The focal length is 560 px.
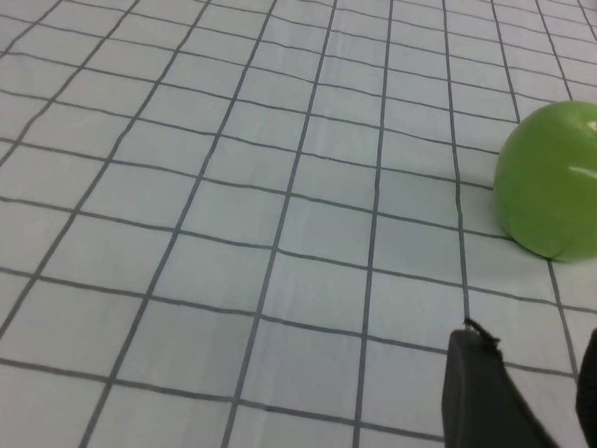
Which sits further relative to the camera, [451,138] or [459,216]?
[451,138]

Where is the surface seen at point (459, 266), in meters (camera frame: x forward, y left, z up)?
(0.280, -0.081, -0.021)

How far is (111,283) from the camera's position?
0.241 metres

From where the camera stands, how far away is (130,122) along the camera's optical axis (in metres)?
0.318

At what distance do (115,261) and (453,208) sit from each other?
0.586 feet

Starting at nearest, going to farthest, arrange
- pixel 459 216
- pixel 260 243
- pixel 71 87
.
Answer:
1. pixel 260 243
2. pixel 459 216
3. pixel 71 87

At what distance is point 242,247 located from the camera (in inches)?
10.48

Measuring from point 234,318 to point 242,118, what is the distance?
0.143 metres

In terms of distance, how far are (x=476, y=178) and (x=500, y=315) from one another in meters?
0.100

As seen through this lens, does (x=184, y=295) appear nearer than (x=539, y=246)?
Yes

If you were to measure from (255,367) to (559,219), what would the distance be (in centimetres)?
15.9

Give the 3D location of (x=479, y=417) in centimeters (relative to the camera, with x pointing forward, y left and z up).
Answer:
(8.5, -2.8, -3.0)

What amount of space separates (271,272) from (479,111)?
0.701 ft

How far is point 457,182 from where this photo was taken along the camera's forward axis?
327mm

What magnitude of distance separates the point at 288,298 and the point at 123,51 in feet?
0.704

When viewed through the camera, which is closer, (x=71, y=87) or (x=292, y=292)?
(x=292, y=292)

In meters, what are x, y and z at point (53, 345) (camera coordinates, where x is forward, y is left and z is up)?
(0.218, 0.093, -0.046)

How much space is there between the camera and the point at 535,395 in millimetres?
234

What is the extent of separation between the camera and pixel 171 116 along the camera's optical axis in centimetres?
32.8

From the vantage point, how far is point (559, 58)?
0.464m

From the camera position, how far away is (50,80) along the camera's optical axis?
33.4 centimetres

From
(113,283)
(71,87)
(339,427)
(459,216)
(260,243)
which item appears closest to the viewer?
(339,427)

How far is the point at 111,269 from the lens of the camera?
246mm
